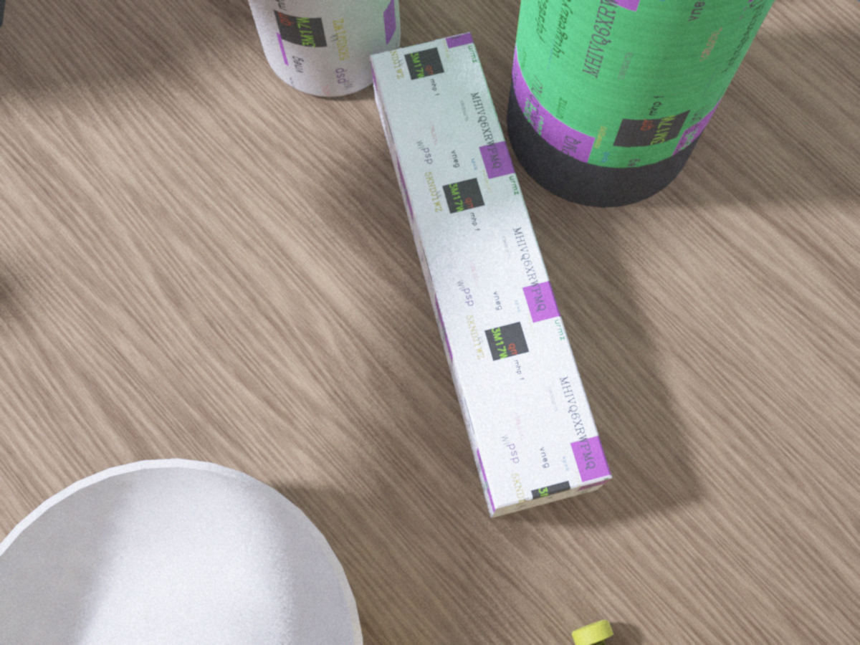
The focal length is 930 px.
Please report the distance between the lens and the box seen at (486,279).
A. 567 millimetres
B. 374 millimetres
B
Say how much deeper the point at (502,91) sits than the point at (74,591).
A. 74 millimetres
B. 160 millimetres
A
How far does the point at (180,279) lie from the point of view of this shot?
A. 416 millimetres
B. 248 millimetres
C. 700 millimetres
A
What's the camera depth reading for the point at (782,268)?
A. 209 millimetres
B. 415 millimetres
B
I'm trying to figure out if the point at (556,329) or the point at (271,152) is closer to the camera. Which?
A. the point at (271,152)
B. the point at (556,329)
B
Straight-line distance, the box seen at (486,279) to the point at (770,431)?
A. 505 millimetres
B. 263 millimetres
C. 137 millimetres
C
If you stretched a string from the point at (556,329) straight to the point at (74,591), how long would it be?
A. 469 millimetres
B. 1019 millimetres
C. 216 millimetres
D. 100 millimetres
C
